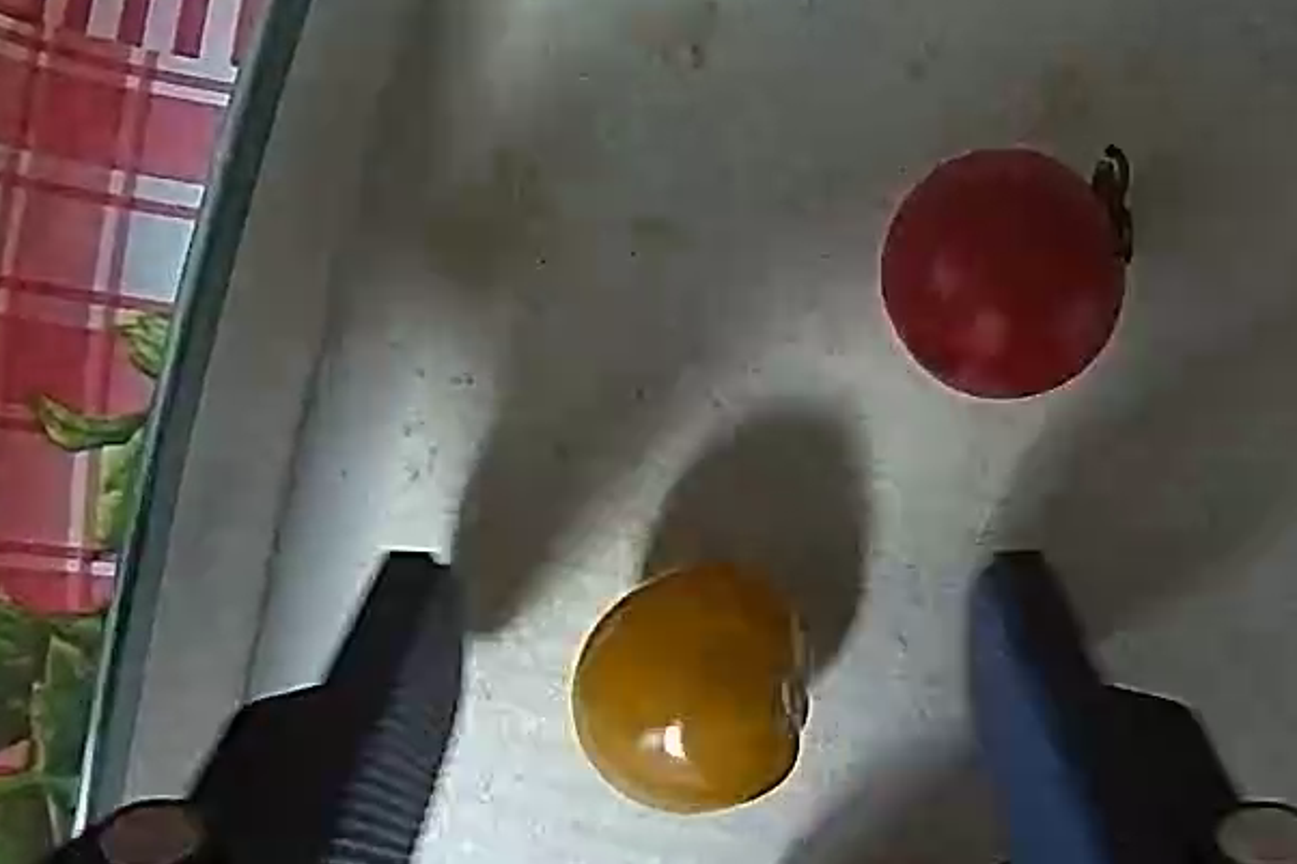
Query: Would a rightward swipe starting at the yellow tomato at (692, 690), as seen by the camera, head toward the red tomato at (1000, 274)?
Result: yes
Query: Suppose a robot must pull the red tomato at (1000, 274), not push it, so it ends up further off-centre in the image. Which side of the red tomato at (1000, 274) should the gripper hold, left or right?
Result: right
